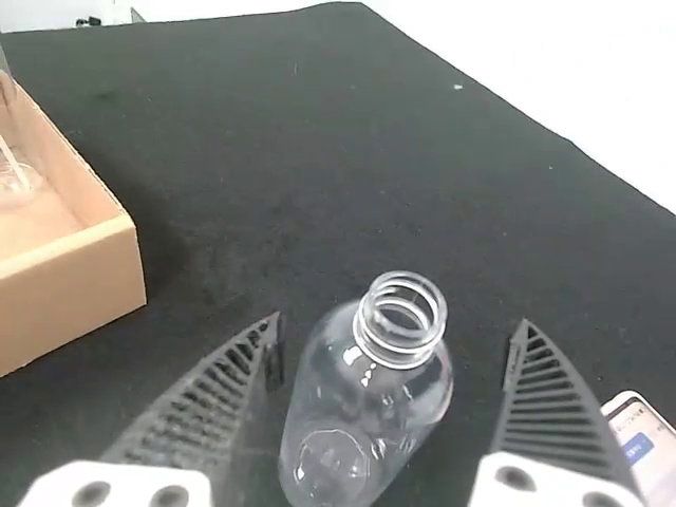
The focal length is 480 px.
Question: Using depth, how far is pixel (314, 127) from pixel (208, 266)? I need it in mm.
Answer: 135

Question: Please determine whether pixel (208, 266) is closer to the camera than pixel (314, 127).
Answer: Yes

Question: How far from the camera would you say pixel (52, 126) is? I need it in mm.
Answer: 202

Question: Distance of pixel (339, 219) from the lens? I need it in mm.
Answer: 267

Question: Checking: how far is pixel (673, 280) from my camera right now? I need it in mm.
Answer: 278

